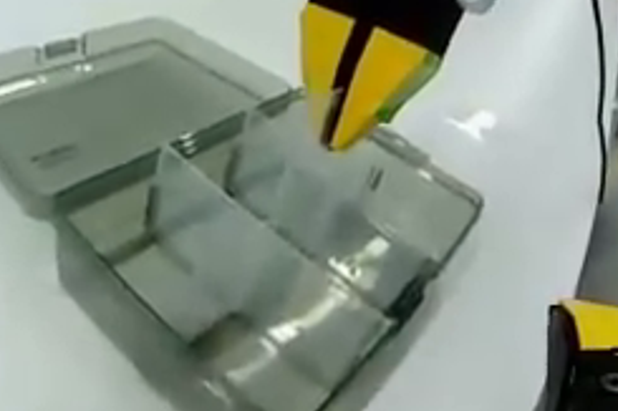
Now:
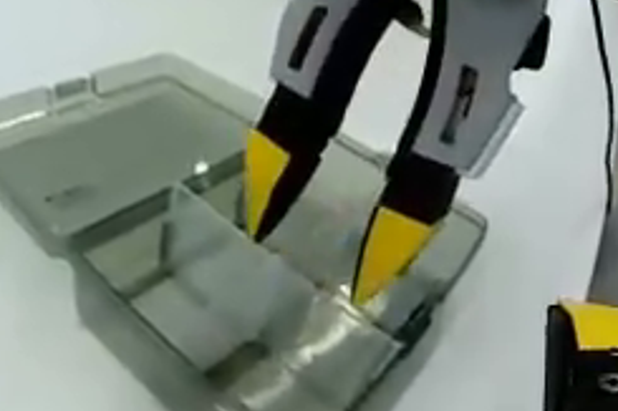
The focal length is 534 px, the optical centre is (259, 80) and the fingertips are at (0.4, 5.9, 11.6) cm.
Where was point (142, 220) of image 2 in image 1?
[129, 182]
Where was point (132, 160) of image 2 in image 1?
[120, 123]
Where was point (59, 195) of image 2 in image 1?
[45, 155]
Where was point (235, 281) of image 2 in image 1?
[222, 248]
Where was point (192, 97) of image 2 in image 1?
[184, 61]
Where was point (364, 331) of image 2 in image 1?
[353, 305]
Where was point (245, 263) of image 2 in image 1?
[233, 230]
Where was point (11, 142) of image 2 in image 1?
out of view
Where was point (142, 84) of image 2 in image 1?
[133, 47]
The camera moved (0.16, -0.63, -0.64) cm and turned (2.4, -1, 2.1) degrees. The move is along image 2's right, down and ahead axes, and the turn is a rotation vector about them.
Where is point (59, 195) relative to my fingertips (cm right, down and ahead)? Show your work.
Same point in image 1: (45, 155)
Lens distortion: too large to triangulate
Depth by eye ~ 22.3 cm
Right of the camera ~ -9.0 cm
Down from the camera ~ 5.2 cm
Offset = (right, down, depth) - fingertips = (-9.0, 5.2, 22.3) - (0.4, 5.9, 11.6) = (-9.4, -0.7, 10.7) cm
Between the fingers? no
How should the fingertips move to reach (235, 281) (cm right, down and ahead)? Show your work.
Same point in image 1: (222, 248)
Lens distortion: small
Without the rotation = (222, 248) rotated by (-2.4, 1, -2.1) degrees = (238, 274)
Parallax in y = 274 - 281 = -7 px, too small to triangulate
Depth by eye ~ 21.0 cm
Right of the camera ~ -1.0 cm
Down from the camera ~ 8.3 cm
Offset = (right, down, depth) - fingertips = (-1.0, 8.3, 21.0) - (0.4, 5.9, 11.6) = (-1.4, 2.4, 9.4) cm
Between the fingers? no
